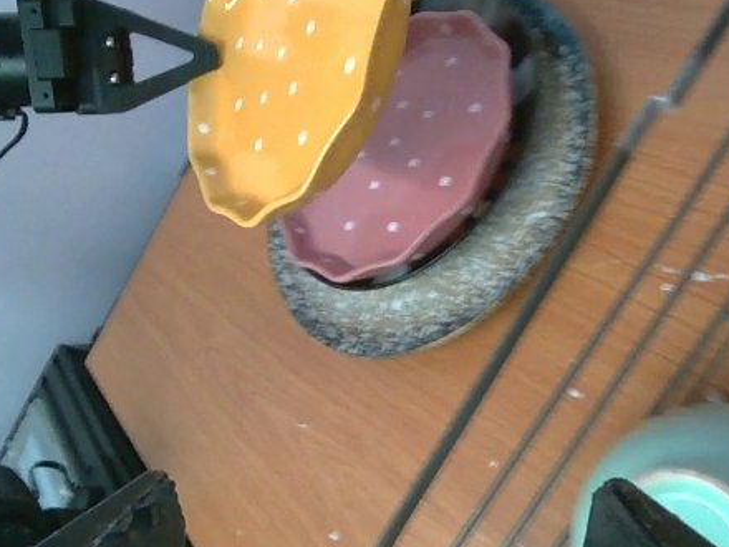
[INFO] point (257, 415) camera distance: 20 in
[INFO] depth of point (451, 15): 17 in
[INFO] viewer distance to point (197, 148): 16 in
